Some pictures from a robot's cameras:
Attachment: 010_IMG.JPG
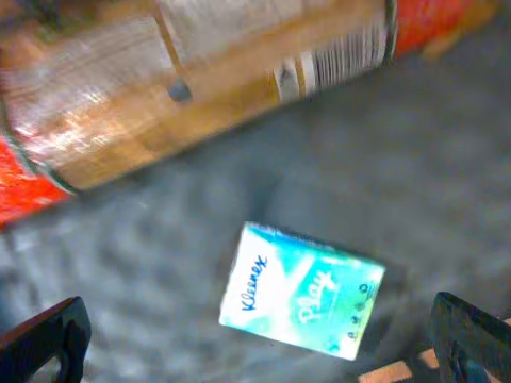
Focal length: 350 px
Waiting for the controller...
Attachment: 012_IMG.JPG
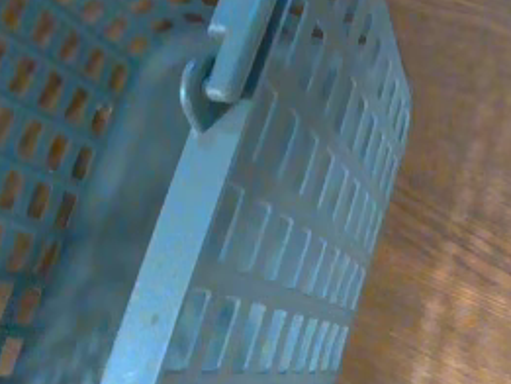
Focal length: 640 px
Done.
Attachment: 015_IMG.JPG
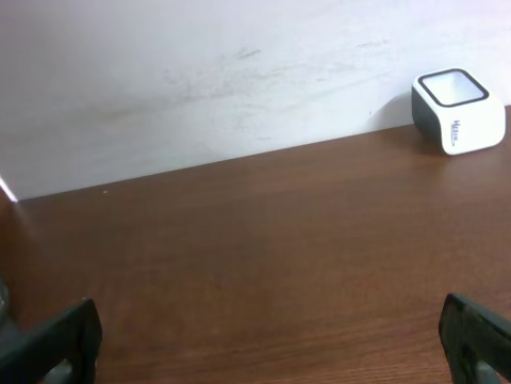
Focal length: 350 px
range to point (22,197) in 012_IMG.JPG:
471 millimeters
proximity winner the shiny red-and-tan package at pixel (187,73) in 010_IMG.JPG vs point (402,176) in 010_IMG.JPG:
The shiny red-and-tan package at pixel (187,73) in 010_IMG.JPG
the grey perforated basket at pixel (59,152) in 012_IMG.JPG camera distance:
489 millimeters
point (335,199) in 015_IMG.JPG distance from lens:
450 millimeters
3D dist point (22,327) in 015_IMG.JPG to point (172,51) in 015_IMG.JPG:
432 millimeters
